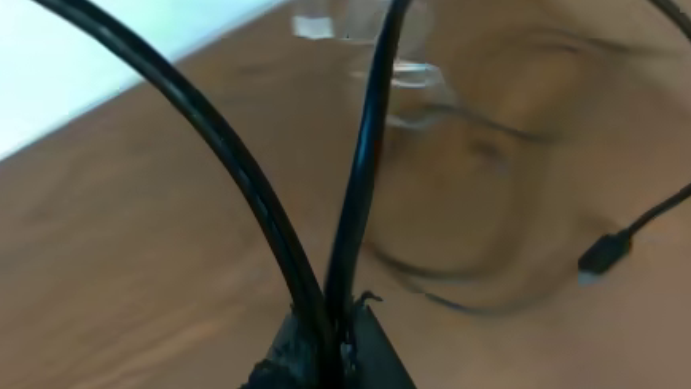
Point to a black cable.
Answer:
(360,157)

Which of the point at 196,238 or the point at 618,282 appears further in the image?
the point at 196,238

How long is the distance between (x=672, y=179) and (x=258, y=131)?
0.462m

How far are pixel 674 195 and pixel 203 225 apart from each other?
507 millimetres

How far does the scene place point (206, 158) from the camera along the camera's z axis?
0.623m

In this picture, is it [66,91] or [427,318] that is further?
[66,91]

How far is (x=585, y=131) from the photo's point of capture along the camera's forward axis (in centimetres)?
59.2

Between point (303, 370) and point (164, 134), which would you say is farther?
point (164, 134)

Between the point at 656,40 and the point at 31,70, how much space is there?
0.710m

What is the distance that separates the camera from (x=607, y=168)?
572mm

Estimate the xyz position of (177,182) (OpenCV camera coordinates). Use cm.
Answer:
(-20.3, -1.5, 61.3)

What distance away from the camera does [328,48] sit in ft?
2.212

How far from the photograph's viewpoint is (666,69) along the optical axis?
1.955ft

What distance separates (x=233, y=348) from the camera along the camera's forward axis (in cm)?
52.8

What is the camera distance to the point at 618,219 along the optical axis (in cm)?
54.9

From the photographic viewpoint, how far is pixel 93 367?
532 mm

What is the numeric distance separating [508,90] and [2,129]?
2.018ft

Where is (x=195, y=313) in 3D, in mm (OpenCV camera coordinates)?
(-160, 125, 546)
